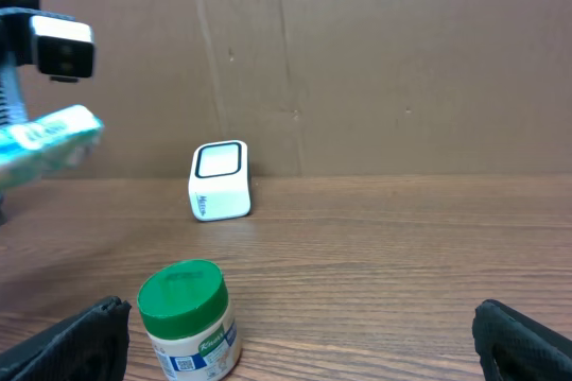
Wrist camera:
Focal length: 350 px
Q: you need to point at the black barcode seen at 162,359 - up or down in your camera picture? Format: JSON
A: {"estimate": "down"}
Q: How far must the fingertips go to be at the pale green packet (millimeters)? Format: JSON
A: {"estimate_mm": 213}
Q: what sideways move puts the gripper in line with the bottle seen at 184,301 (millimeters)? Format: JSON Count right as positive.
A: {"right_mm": -93}
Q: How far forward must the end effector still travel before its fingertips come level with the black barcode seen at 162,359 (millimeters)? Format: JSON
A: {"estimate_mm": 109}
